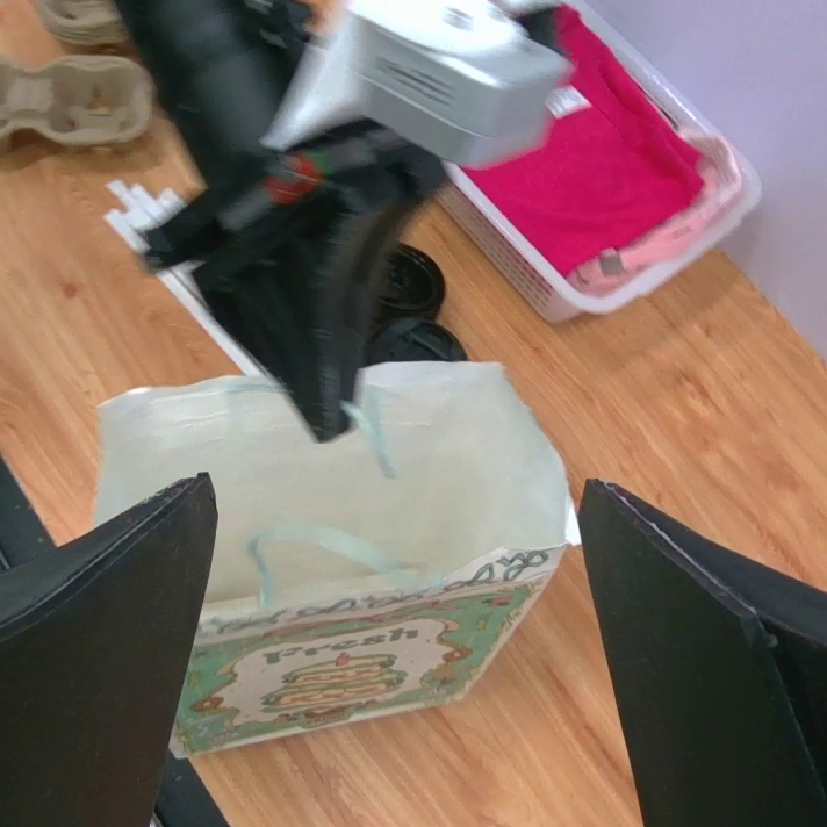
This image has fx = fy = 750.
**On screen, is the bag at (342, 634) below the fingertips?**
Yes.

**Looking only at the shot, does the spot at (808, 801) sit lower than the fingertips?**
Yes.

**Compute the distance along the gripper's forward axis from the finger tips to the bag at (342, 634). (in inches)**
2.6 in.

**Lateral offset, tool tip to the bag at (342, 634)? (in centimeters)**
Left by 2.9 cm.

